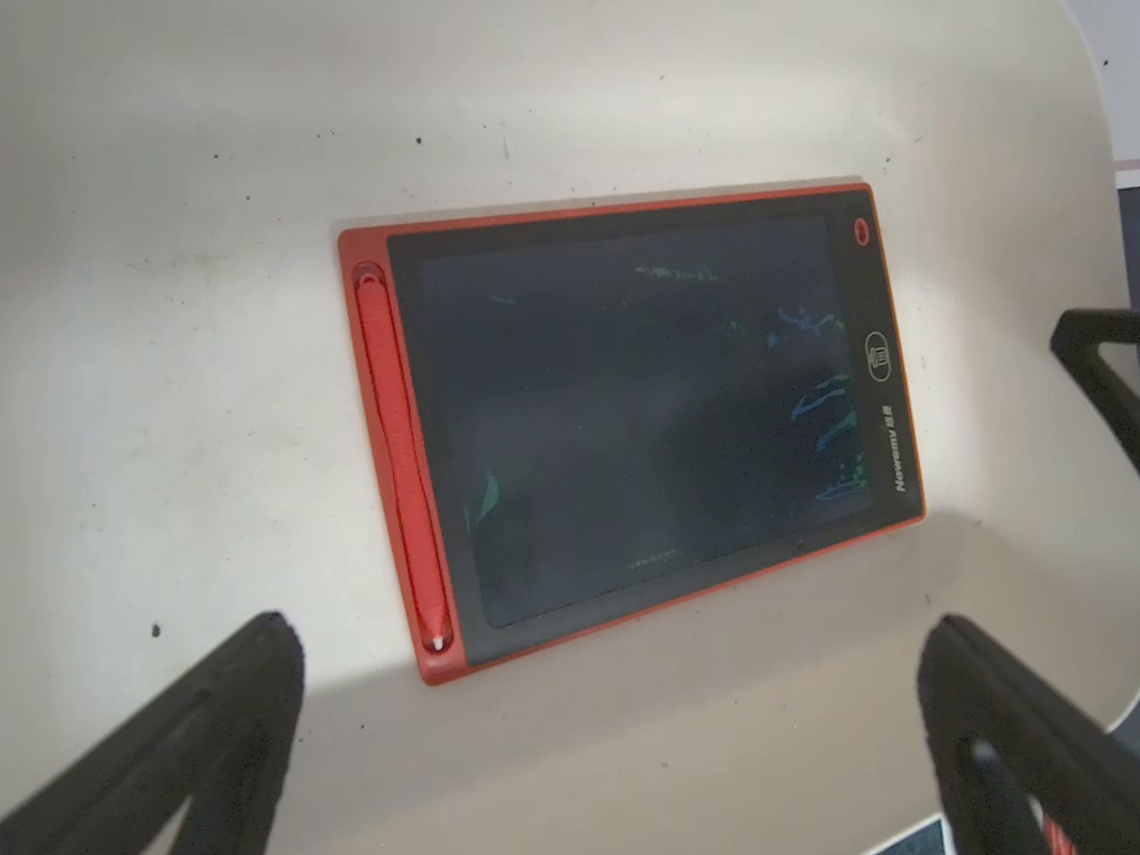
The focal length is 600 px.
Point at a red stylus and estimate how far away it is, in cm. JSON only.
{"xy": [369, 287], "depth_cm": 20.7}
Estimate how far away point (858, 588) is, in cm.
25.9
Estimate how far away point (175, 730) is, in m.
0.07
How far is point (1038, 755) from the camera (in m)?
0.07
